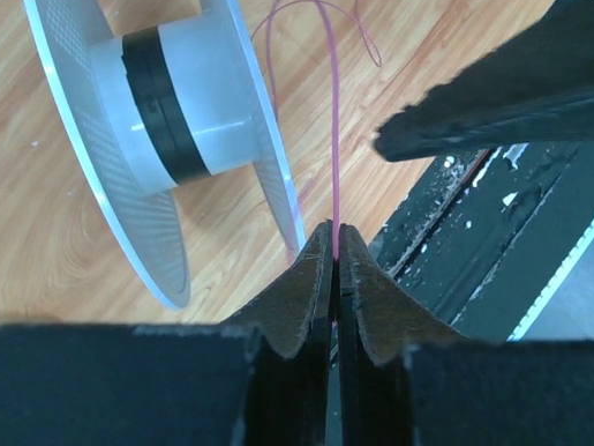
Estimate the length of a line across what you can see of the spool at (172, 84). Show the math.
Actual size ≈ 6.5 cm
Edge pixels: (63, 121), (255, 57)
Size in the image = sqrt((255 - 63)^2 + (121 - 57)^2) = 202 px
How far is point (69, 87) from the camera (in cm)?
16.8
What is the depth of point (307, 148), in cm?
38.2
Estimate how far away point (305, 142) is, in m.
0.381
